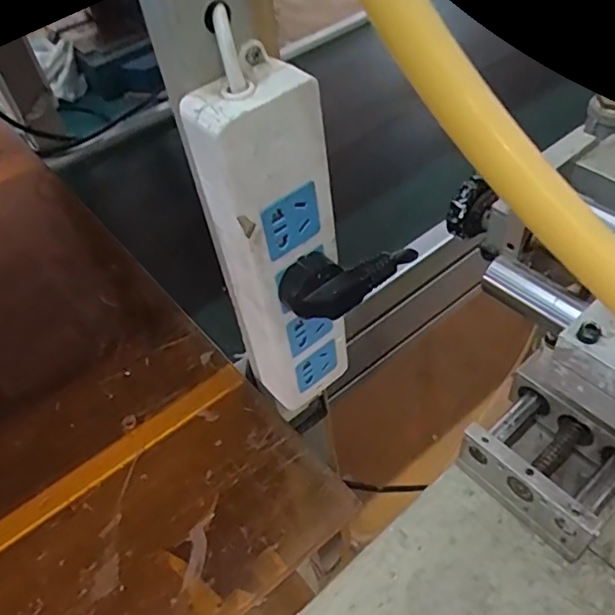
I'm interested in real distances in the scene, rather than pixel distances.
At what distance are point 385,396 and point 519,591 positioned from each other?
42.06 inches

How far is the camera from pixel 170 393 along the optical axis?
0.450 m

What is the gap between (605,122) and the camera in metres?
0.363

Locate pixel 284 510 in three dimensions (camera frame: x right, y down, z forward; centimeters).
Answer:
(-1.5, 13.2, 37.7)

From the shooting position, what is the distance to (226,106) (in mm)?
229

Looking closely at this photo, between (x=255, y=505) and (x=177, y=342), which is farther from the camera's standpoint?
(x=177, y=342)

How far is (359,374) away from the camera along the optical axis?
1.923 feet

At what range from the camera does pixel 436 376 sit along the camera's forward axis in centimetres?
143.2

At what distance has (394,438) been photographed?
1.492 m

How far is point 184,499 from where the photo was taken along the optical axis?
389 mm

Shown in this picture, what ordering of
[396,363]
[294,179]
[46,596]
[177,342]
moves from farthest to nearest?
[396,363] > [177,342] > [46,596] > [294,179]

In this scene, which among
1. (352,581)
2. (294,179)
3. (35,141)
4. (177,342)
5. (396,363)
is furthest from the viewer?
(396,363)

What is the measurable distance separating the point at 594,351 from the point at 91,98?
0.828 meters

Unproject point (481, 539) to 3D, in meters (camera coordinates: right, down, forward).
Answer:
(0.123, 0.164, 0.410)

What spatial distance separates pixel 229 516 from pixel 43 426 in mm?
171

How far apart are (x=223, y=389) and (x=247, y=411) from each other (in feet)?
0.121

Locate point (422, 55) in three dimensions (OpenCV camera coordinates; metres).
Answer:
(0.032, -0.070, 0.161)

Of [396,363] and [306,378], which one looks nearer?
[306,378]

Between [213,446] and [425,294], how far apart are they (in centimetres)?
27.1

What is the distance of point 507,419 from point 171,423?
249 millimetres

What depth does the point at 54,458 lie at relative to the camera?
425 mm

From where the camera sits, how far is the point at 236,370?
0.459 meters

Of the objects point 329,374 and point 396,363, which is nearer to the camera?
point 329,374
